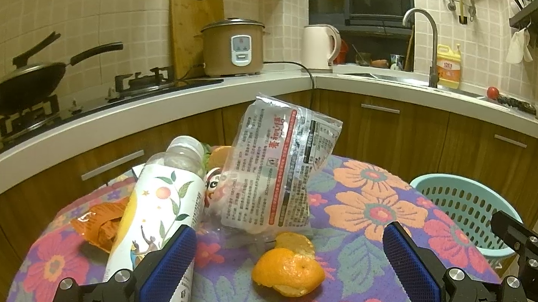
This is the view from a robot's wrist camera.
If this photo were printed mirror-reversed across a two-page spread, which page would the orange wrapper be on, left or right?

right

If the left and right halves of the photo were swapped, would the plastic bottle at pixel 154,224 end up in the right half?

yes

Which half of the photo could you skip when looking for the orange wrapper, right or left?

right

Going straight to the plastic bottle at pixel 154,224 from the orange peel, does the wrist move toward the image's left or right side?

left

